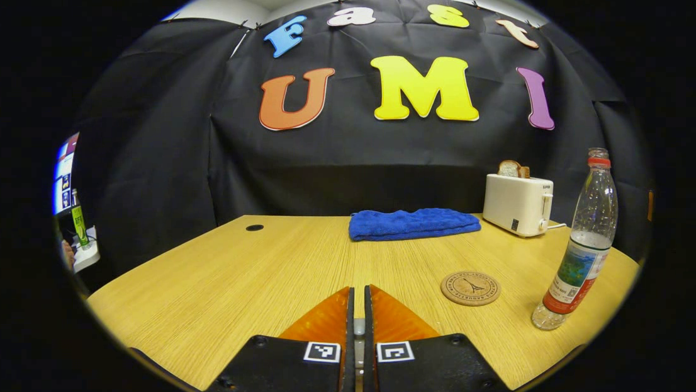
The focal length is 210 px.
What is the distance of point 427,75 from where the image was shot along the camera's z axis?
0.515 m

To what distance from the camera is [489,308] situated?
0.550 ft

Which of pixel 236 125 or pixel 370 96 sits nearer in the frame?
pixel 370 96

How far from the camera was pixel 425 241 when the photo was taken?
419mm

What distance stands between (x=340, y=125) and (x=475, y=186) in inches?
19.10

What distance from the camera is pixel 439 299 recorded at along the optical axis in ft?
0.696

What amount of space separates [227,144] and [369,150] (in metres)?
0.572

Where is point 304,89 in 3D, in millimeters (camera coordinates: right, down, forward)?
(-163, -446, 634)

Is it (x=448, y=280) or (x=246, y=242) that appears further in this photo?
(x=246, y=242)

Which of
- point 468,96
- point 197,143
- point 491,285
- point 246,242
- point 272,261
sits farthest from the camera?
point 197,143

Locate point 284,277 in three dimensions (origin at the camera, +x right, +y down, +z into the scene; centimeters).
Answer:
(-10.6, 14.8, 29.1)

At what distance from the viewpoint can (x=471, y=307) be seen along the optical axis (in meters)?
0.180

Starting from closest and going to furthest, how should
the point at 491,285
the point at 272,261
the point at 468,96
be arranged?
the point at 491,285 → the point at 272,261 → the point at 468,96

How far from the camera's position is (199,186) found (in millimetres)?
666

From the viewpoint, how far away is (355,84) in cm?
59.5

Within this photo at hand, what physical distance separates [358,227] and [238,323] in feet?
1.161

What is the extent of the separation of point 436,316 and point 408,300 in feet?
0.156

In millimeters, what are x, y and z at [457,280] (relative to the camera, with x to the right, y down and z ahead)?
(163, 144, 246)

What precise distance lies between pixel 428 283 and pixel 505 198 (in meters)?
0.348

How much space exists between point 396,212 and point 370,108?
0.382 metres

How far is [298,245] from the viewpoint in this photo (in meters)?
0.428

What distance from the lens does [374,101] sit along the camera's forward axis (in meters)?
0.584
